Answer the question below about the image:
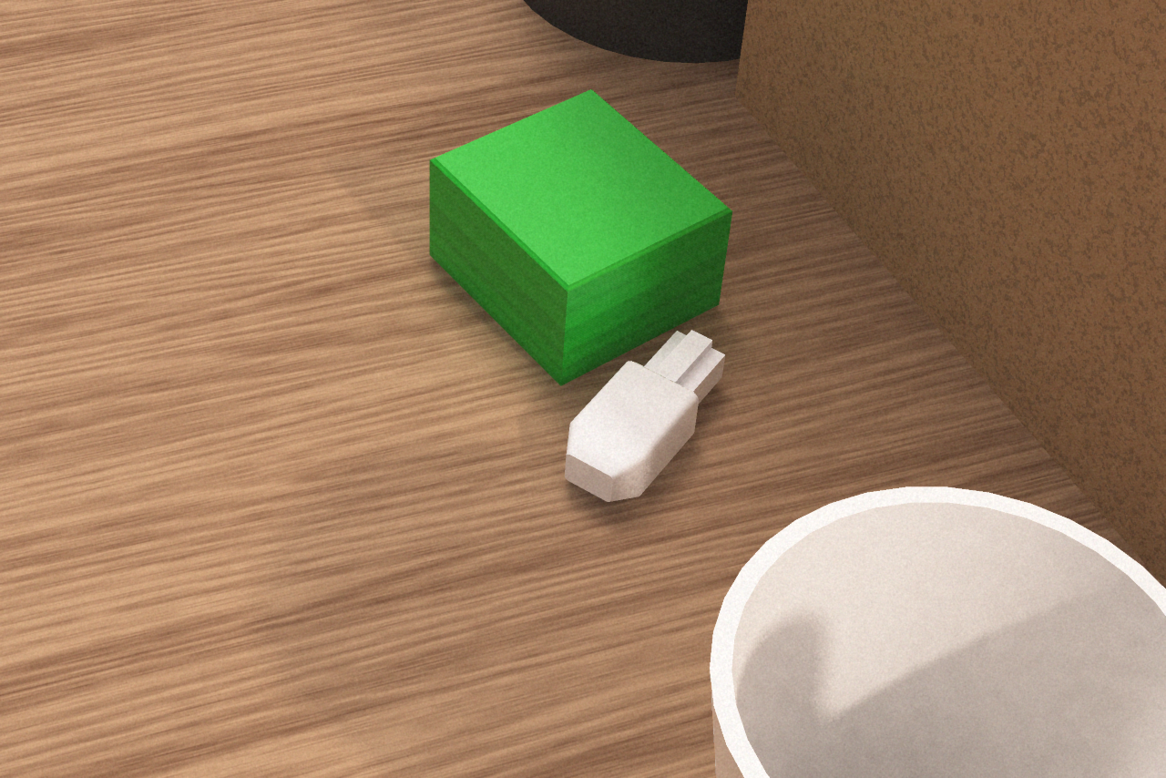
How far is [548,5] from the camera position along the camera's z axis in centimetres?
50.1

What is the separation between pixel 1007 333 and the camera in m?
0.416

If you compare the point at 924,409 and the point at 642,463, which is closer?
the point at 642,463

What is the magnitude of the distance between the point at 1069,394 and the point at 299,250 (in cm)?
16.5

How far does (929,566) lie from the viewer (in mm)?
310

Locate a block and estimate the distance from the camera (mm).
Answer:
(577,234), 411 mm

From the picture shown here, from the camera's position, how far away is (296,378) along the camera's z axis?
41.8 cm

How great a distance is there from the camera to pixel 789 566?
29.7cm

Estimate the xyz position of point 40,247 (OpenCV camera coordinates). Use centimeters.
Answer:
(-11.6, -3.0, 44.0)

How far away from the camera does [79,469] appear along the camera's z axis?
39.9 centimetres

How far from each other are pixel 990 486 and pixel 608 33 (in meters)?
0.155

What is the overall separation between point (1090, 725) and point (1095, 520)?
0.332 feet

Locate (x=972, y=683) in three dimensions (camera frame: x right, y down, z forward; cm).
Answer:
(6.1, 4.6, 32.3)

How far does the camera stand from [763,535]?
1.303ft

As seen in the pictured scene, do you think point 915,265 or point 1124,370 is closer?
point 1124,370

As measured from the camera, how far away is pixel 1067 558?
0.988 feet

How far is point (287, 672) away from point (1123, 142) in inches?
6.94

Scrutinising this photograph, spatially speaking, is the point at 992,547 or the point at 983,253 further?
the point at 983,253
